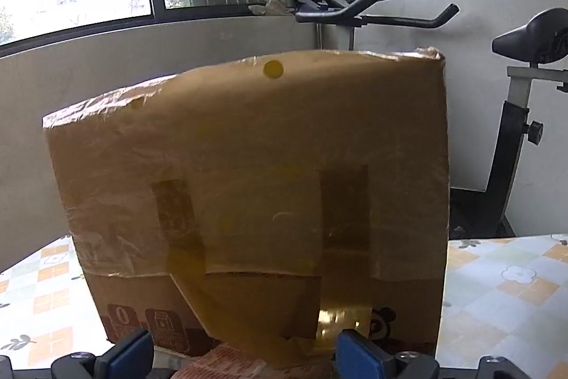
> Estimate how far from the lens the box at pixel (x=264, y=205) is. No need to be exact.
about 23 cm
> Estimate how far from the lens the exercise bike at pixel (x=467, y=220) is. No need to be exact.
about 91 cm
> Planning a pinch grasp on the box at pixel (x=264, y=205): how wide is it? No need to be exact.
about 17 cm
